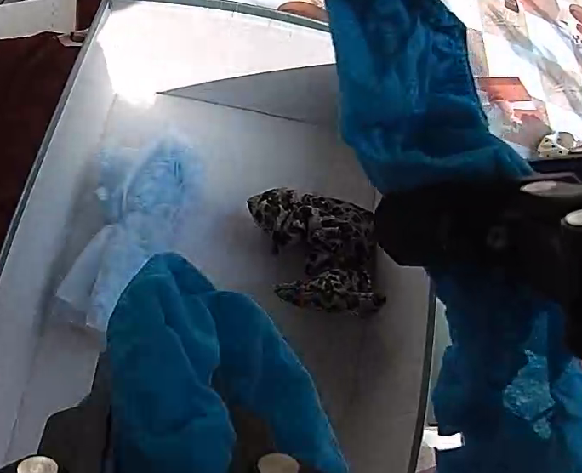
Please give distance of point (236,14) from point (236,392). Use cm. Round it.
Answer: 25 cm
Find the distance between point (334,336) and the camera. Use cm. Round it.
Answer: 33 cm
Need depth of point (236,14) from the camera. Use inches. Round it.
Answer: 12 in
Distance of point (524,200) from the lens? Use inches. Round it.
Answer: 4 in
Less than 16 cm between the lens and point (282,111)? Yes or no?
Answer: No
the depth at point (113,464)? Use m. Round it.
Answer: 0.08 m
